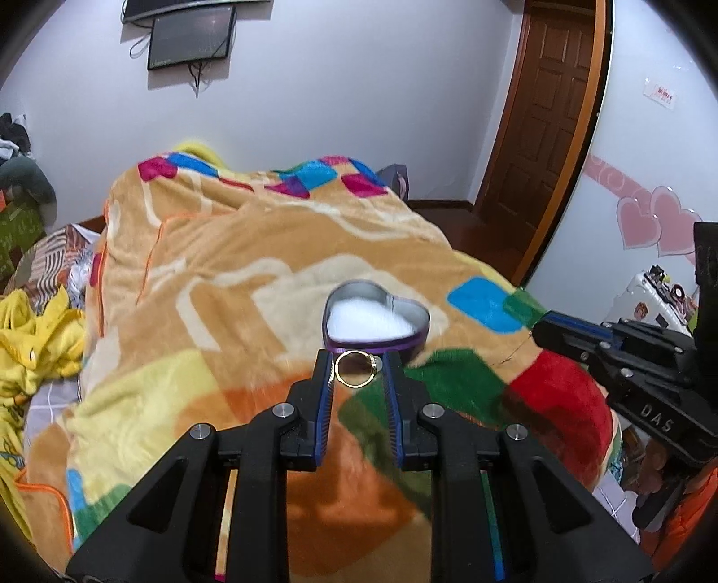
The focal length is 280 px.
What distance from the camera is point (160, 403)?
0.15 m

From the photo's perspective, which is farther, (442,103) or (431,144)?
(431,144)

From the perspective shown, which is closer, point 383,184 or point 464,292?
point 464,292

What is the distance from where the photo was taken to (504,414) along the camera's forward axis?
200 mm

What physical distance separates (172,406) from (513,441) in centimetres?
19.7

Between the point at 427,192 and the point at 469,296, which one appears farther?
the point at 427,192

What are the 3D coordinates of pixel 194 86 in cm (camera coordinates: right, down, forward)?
(-77.3, -94.8, 85.1)

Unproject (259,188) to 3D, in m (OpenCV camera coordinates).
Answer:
(-0.269, -0.269, 0.666)

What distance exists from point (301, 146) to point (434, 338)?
1.40 meters

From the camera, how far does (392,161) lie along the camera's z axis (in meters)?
1.64

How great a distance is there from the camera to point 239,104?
3.357 ft

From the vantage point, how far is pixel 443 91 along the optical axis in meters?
1.39

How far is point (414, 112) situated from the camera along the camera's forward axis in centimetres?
143.9

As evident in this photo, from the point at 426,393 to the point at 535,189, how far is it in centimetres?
200.3

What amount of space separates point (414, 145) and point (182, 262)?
5.511 feet

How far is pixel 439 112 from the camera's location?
1.50 m

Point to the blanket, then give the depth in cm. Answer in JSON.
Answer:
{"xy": [225, 251], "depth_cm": 31.7}

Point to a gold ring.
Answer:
(356, 369)

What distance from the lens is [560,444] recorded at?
0.567 ft
